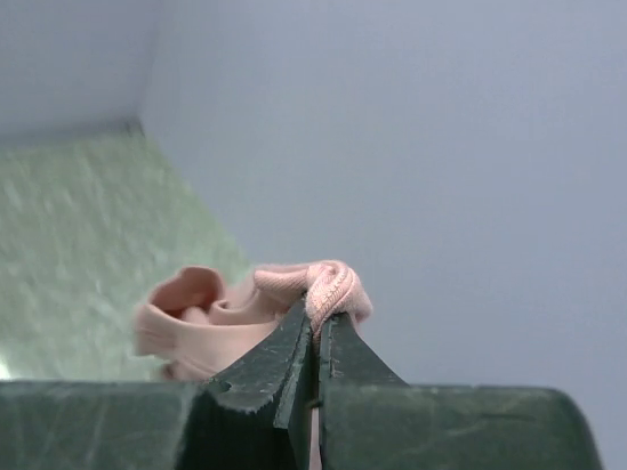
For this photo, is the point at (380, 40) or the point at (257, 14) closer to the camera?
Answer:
The point at (380, 40), it seems.
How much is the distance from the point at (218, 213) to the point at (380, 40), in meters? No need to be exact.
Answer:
It comes to 0.49m.
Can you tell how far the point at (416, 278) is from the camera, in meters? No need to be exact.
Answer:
Close to 0.67m.
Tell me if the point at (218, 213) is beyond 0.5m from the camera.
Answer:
Yep
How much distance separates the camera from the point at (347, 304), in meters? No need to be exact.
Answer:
0.13m from the camera.
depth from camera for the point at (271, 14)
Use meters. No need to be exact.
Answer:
I'd say 0.71m.
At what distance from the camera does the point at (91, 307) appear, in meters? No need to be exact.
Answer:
That's 0.71m.
